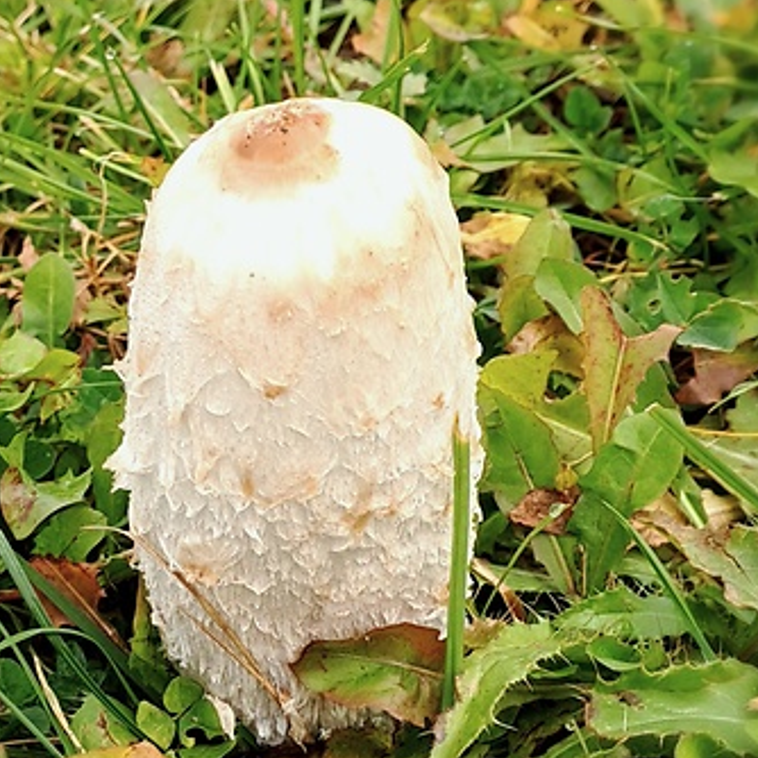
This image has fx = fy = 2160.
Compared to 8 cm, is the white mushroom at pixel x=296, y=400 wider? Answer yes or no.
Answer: no
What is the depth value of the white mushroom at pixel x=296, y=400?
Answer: Around 30.5 cm.
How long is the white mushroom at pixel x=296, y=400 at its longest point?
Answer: close to 9.3 cm
